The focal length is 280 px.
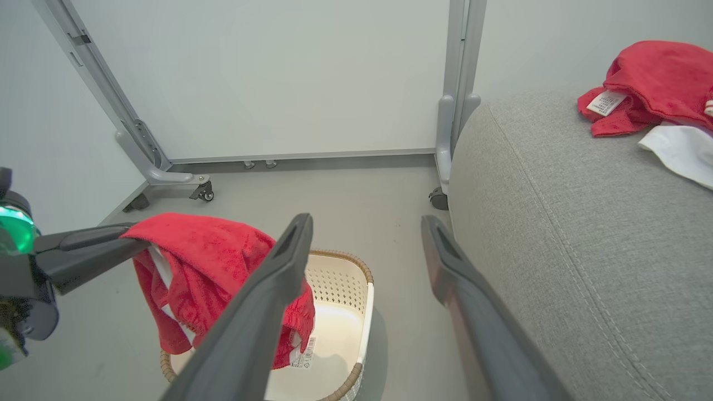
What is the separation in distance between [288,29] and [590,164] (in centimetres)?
68.6

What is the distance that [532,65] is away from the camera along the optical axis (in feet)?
2.15

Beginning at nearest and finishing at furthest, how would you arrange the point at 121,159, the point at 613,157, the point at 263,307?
the point at 263,307
the point at 613,157
the point at 121,159

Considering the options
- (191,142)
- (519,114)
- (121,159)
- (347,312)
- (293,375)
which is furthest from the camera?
(191,142)

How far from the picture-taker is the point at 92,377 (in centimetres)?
51.6

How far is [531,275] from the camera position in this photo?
0.25 meters

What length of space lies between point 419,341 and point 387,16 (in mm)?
699

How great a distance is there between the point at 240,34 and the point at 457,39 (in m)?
0.54

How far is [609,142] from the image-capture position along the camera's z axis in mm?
288

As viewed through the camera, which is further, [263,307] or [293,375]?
[293,375]

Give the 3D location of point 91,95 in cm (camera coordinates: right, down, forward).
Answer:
(-70.5, -28.3, 70.5)

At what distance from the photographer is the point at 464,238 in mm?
434

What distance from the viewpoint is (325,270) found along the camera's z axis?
509 millimetres

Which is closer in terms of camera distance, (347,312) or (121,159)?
(347,312)

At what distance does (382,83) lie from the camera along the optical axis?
0.73 metres

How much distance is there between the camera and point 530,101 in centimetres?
40.6

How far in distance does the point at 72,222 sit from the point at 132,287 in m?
0.23

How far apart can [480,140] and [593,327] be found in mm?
300

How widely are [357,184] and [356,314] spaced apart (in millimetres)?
434

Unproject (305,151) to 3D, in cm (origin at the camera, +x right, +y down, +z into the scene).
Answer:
(-16.1, -16.2, 89.7)

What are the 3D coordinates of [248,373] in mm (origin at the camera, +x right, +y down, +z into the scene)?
(-22, 37, 57)

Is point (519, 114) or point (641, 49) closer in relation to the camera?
point (641, 49)

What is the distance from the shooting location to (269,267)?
0.08 metres
